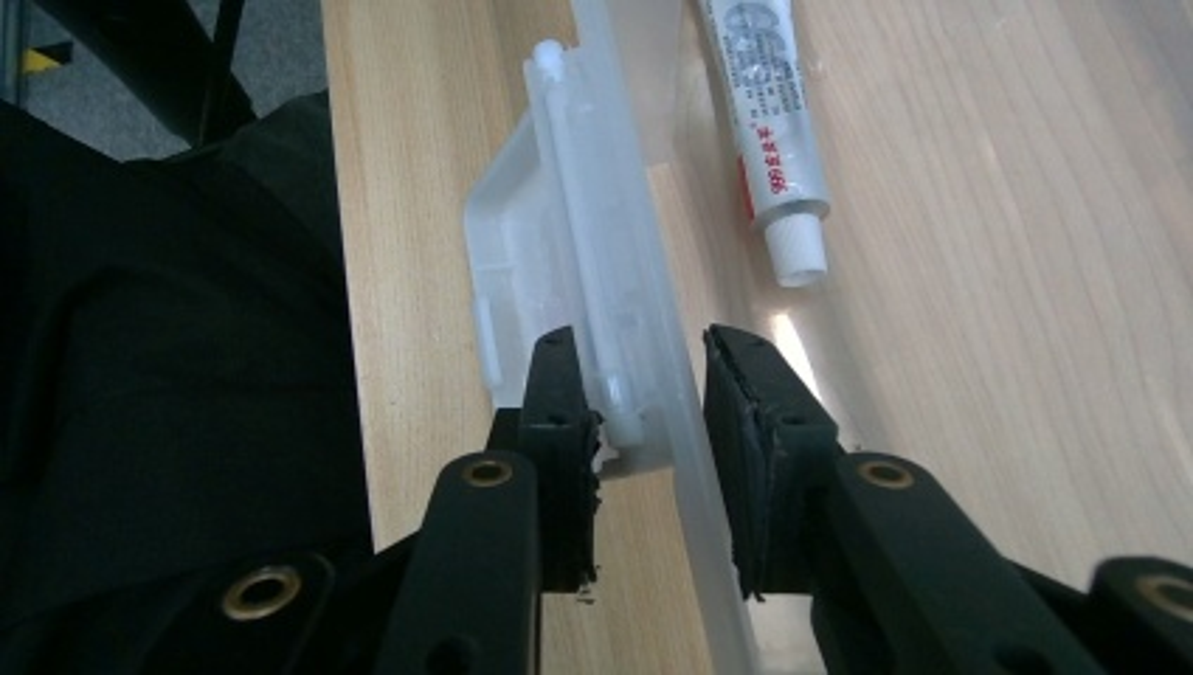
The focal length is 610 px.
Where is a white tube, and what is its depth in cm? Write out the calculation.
Pixel: (752, 29)
Edges: (739, 146), (810, 131)
Span in pixels = sqrt((810 - 739)^2 + (146 - 131)^2) = 73 px
Real span ≈ 2.0 cm
Distance = focal length * real span / span in pixels = 610 * 2.0 / 73 = 16.7 cm
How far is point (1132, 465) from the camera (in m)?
0.161
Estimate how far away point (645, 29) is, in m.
0.206
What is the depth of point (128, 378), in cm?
19.2
